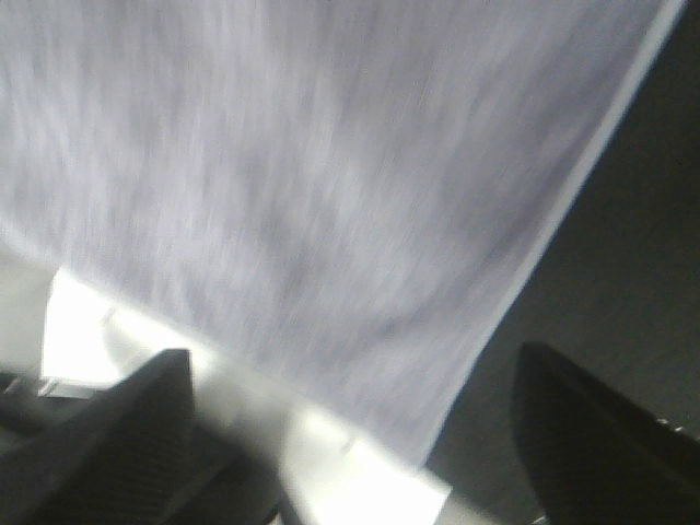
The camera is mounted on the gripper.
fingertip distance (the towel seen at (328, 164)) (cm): 14.0
